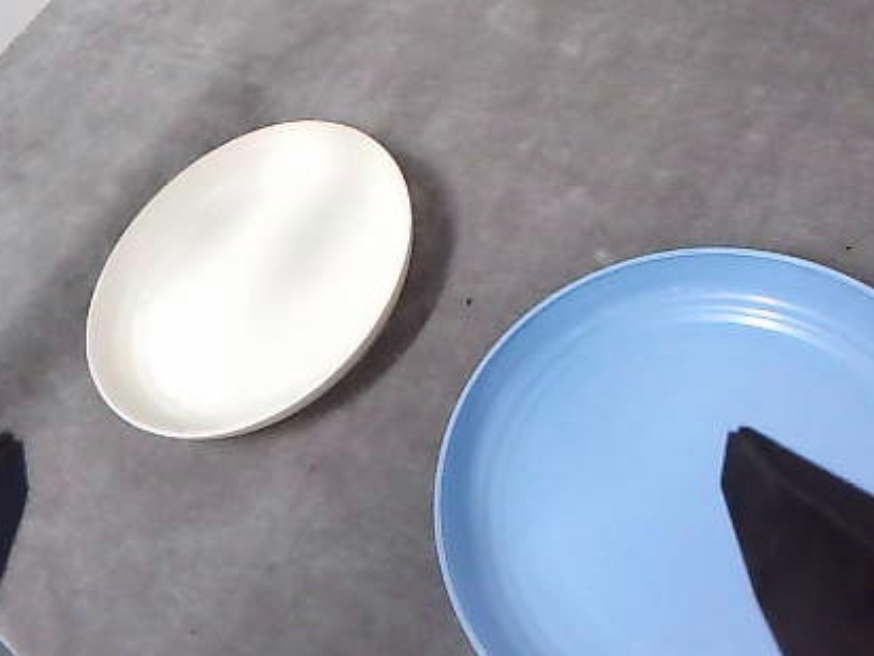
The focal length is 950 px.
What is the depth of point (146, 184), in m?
0.63
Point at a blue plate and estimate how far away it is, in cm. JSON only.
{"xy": [632, 469], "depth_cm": 37.6}
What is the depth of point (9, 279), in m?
0.63
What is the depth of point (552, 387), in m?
0.41
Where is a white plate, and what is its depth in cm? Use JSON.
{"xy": [254, 275], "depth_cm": 52.8}
